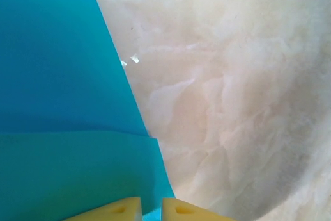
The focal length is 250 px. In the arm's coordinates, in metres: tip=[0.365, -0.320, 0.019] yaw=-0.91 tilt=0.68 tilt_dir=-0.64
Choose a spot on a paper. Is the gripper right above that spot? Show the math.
Paper: at (32, 89)
Where the gripper would land: (147, 206)
Offset right in the picture: about -0.035 m
Offset up in the picture: about 0.048 m
Picture right, in the arm's axes = (cos(yaw), sin(yaw)) = (cos(-0.91), sin(-0.91)) = (0.614, -0.790)
Picture up, in the arm's axes = (-sin(yaw), cos(yaw)) = (0.790, 0.614)
Move = offset right * picture right + offset up * picture up = -0.035 * (0.614, -0.790) + 0.048 * (0.790, 0.614) = (0.016, 0.057) m
Target = tip + move = (0.365, -0.320) + (0.016, 0.057) = (0.381, -0.263) m
Distance to move = sqrt(0.016^2 + 0.057^2) = 0.059 m
Lined up (within 0.02 m)? 0.059 >= 0.02, so no
